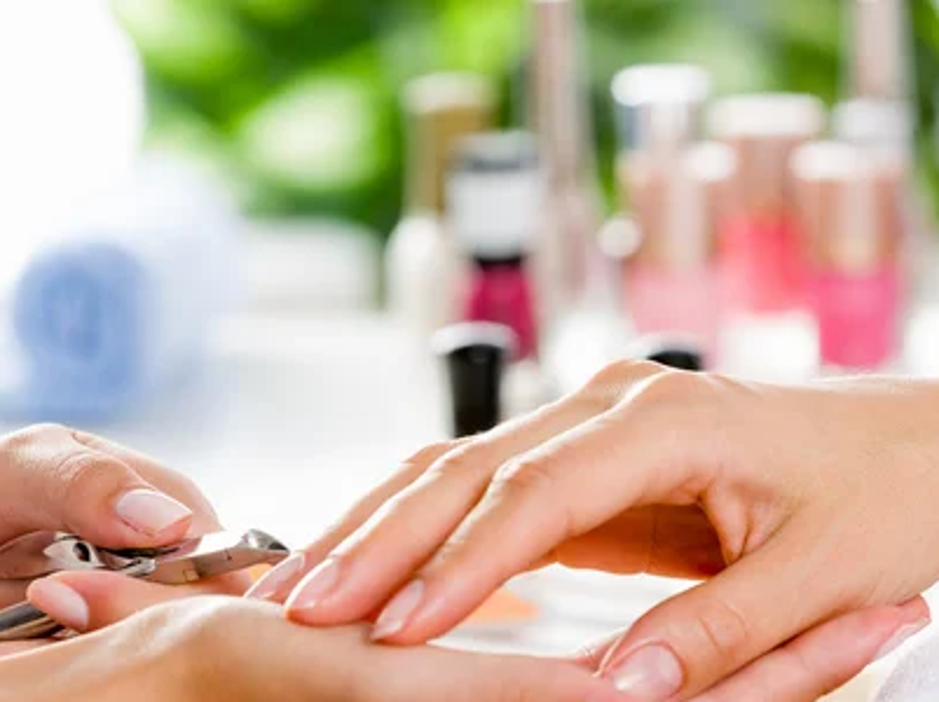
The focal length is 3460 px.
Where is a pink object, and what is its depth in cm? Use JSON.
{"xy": [851, 251], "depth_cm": 103.3}
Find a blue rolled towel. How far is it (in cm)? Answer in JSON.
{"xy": [115, 303], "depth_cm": 99.8}
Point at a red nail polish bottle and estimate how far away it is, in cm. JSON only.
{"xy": [497, 230], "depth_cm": 102.0}
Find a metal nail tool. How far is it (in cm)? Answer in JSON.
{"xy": [111, 560], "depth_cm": 73.6}
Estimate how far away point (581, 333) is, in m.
1.101
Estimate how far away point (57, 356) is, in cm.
100.6
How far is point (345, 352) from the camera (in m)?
1.105
